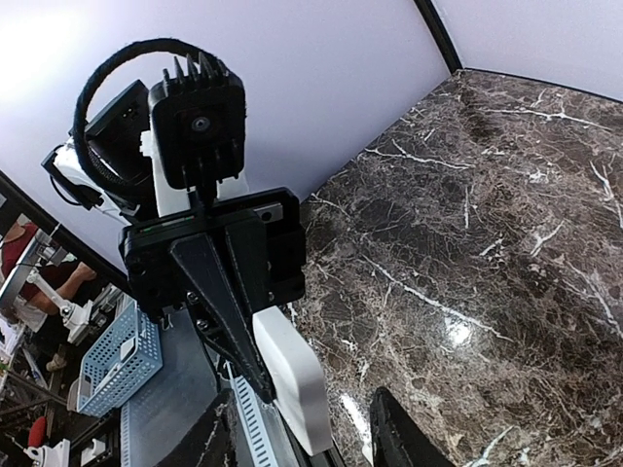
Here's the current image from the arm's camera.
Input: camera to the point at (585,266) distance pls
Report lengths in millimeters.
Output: Maybe 296 millimeters.
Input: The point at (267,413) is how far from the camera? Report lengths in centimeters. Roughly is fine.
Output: That's 44 centimeters.
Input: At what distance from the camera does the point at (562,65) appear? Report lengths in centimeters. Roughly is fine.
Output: The point at (562,65) sits about 46 centimeters away.
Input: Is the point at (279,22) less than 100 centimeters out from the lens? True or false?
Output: True
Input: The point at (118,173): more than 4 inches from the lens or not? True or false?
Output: True
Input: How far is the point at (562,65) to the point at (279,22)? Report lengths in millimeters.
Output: roughly 586 millimeters
